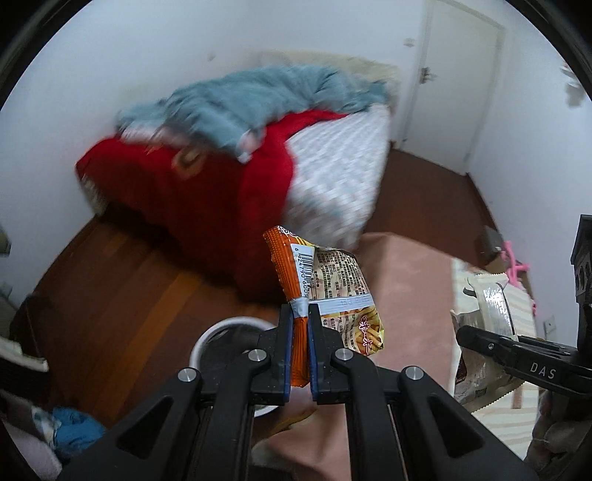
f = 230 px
**Report the point-to-point distance between the orange snack wrapper located at [326, 285] and the round bin located at [207, 333]. In inches, please.**
18.2

**Please give distance of point [363, 153] from point [239, 239]. In inches, please.**
22.0

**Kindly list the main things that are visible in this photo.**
A bed with blankets, a white door, a wooden floor, a held packet, a round container and black gripper parts are visible.

**From the camera, how far is the orange snack wrapper located at [326, 285] in inches?**
5.6

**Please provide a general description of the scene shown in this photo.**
The photo shows a bedroom with white walls, a dark wooden floor and a bed covered with rumpled bedding. In the foreground, a black gripper holds a packet above a surface, with a round white-rimmed container below. A closed white door stands at the back of the room.

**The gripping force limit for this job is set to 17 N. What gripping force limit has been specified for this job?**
17 N

**camera to the round bin located at [207, 333] distance pls
In inches, please.**
19.5

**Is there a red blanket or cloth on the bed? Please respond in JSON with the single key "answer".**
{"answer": "yes"}

